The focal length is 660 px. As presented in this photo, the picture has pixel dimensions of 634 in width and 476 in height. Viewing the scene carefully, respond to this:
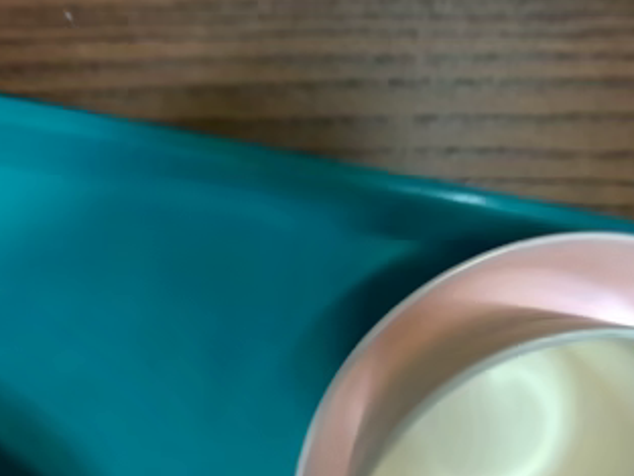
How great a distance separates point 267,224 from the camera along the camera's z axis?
17.6 centimetres

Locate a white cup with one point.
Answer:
(632, 464)

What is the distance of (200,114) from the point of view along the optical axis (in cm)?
17.7

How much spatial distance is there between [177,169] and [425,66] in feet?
0.23

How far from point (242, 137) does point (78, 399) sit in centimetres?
8.2

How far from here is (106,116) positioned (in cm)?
17.7

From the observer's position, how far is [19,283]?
17.7cm

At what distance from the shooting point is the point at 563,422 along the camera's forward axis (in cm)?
17.5

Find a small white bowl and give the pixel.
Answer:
[551,269]

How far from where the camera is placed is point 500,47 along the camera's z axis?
6.91 inches

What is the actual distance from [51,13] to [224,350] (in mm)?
96

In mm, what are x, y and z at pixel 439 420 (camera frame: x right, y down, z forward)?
(34, 50, 175)

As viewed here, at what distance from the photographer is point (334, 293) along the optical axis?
6.97 inches

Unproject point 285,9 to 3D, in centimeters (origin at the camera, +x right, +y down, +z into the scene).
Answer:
(-0.7, -5.9, 17.5)

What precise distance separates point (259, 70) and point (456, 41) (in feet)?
0.17

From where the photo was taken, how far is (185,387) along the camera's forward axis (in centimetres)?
17.9
